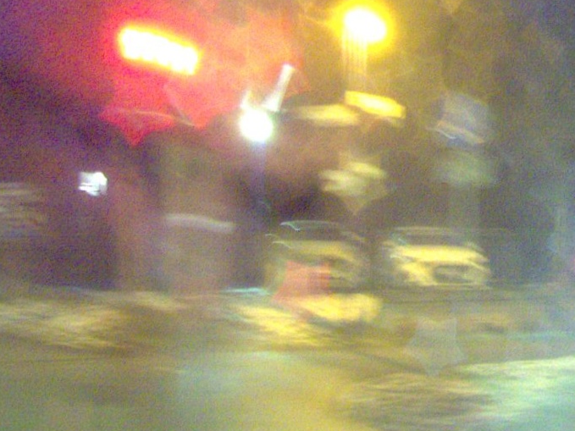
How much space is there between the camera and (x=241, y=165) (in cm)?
4657

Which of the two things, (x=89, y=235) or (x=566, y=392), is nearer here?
(x=566, y=392)

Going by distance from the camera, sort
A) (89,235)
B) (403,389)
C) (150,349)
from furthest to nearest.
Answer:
1. (89,235)
2. (150,349)
3. (403,389)

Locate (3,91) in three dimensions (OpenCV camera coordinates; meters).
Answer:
(-5.34, -2.23, 16.51)

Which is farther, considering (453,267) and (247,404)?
(453,267)

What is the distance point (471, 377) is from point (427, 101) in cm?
2558

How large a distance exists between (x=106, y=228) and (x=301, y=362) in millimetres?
42593

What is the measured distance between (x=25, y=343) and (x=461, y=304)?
729 cm

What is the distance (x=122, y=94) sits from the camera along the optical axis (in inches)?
2260

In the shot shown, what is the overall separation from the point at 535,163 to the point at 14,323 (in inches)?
1372

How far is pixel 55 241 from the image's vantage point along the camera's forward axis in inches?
596

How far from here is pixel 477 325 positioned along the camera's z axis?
14422 millimetres

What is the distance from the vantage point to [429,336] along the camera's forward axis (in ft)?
45.2

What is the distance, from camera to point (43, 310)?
13831 millimetres

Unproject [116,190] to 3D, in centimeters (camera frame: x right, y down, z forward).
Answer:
(-1116, -154, 5640)

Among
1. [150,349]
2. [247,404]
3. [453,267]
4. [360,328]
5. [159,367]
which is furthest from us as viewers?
[453,267]

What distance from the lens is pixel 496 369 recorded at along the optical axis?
30.6 ft

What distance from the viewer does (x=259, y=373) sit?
9.39 metres

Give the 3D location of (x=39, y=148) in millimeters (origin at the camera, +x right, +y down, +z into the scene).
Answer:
(-5169, -1324, 18106)

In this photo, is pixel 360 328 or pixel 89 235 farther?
pixel 89 235

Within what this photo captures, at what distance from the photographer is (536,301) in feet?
48.5

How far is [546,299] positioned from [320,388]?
755 centimetres

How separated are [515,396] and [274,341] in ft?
16.3
